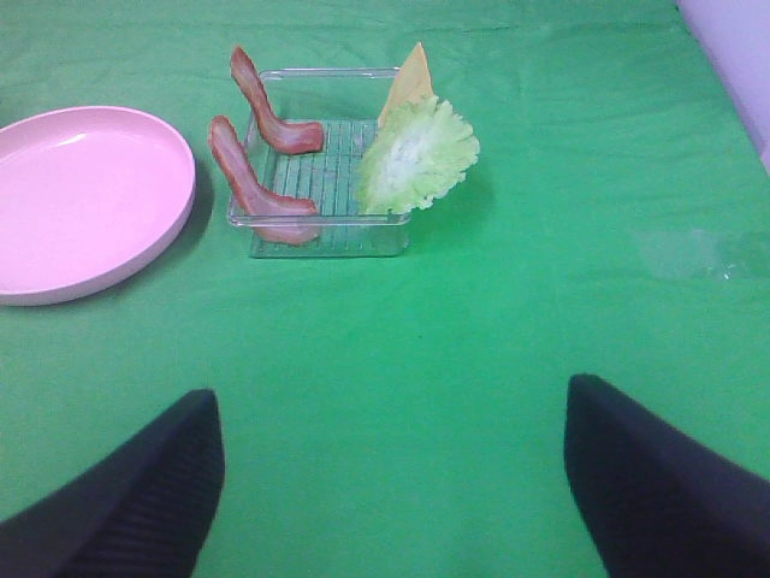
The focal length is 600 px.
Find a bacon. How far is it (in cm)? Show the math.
Position in the image: (286, 137)
Edge pixels: (231, 73), (312, 151)
Size in the image = sqrt((312 - 231)^2 + (151 - 73)^2) = 112 px
Real size: about 9.5 cm
Depth = focal length * real size / size in the image = 600 * 9.5 / 112 = 50.9 cm
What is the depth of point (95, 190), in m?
0.499
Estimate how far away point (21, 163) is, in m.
0.520
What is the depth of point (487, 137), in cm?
54.8
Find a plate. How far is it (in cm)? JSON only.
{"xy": [98, 180], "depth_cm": 50.7}
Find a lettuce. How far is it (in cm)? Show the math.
Position in the image: (424, 149)
Edge pixels: (358, 201), (461, 118)
Size in the image = sqrt((461 - 358)^2 + (201 - 118)^2) = 132 px
Real size: about 10.1 cm
Depth = focal length * real size / size in the image = 600 * 10.1 / 132 = 45.9 cm
